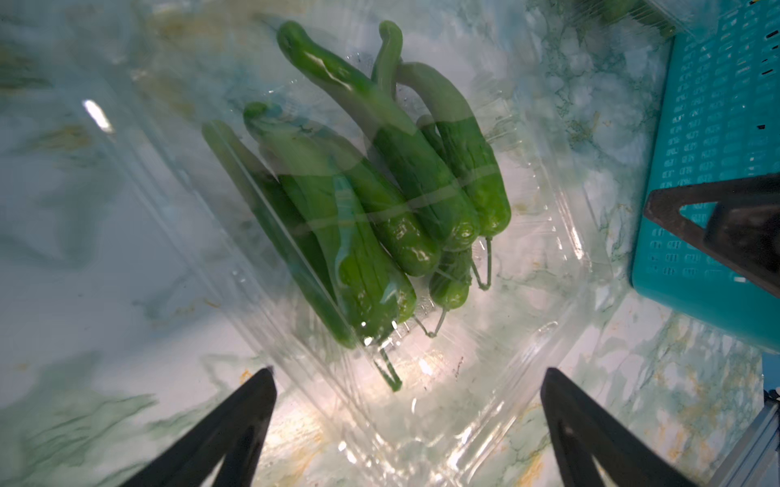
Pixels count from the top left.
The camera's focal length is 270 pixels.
[request] tcp to the teal basket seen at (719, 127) along the approach axis, how far
Measure in meters. Just the number.
[reply] 0.173
[request] How far in front of the tool tip does the container seen at (155, 68) sit along the gripper's pointing direction, ignoring sideways offset, in meters? Just the number.
[reply] 0.063
[request] How far above or below the gripper's pointing line is the teal basket in the wrist camera image, in meters?
[reply] up by 0.057
[request] As seen by the hand camera, should the hand move up or down to line up on the container seen at (155, 68)?
[reply] up
